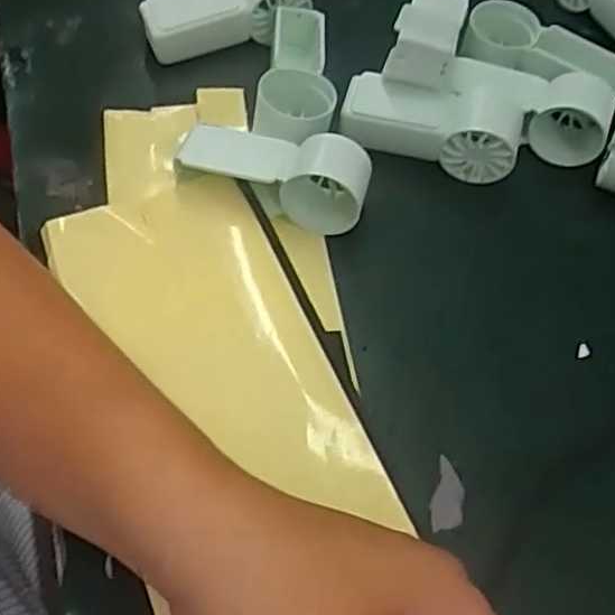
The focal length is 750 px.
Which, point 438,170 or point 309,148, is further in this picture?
point 438,170

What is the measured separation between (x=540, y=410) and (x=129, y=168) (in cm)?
23.3

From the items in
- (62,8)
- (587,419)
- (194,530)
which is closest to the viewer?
(194,530)

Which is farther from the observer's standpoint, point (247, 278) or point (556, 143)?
point (556, 143)

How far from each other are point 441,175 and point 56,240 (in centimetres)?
20.0

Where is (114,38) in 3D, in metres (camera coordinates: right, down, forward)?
(-0.114, -0.159, 0.439)

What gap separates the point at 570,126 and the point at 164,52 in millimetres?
235

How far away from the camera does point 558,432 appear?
345 mm

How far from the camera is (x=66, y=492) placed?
0.241m

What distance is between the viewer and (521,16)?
42.6 cm

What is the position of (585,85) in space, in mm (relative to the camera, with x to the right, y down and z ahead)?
(148, -118, 399)

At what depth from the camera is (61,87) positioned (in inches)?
16.33

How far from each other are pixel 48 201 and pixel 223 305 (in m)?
0.109

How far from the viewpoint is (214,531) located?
0.216m

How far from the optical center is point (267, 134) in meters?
0.368

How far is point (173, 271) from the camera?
35.8cm

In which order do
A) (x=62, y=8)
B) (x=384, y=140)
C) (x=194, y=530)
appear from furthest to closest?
1. (x=62, y=8)
2. (x=384, y=140)
3. (x=194, y=530)

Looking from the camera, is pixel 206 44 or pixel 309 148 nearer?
pixel 309 148

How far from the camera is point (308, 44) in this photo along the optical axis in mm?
430

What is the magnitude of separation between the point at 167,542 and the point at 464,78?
11.27 inches

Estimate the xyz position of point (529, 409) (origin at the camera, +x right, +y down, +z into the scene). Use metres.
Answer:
(0.103, 0.047, 0.350)

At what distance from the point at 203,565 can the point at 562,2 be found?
43.1 cm

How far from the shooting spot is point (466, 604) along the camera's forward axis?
222mm
